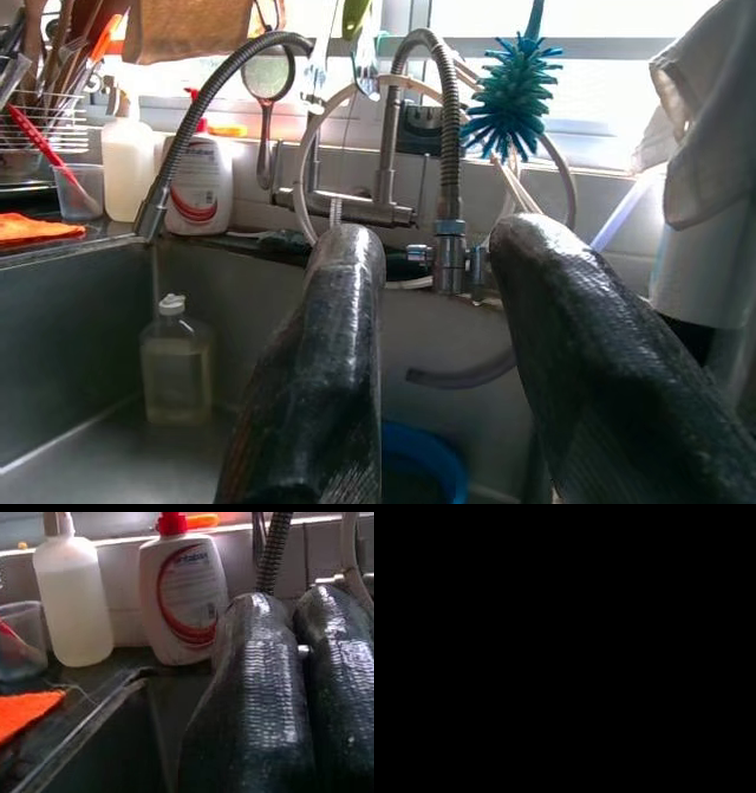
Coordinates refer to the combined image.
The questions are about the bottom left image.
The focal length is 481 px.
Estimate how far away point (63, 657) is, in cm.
54.0
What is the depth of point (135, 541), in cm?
55.0
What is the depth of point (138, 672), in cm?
50.7
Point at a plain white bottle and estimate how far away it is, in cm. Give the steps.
Location: (71, 595)
Endpoints: (37, 581), (100, 568)
Span in pixels = √((100 − 37)² + (581 − 568)²) = 64 px
Actual span ≈ 6.8 cm
Distance from the camera = focal length × actual span / span in pixels = 481 × 6.8 / 64 = 51.1 cm
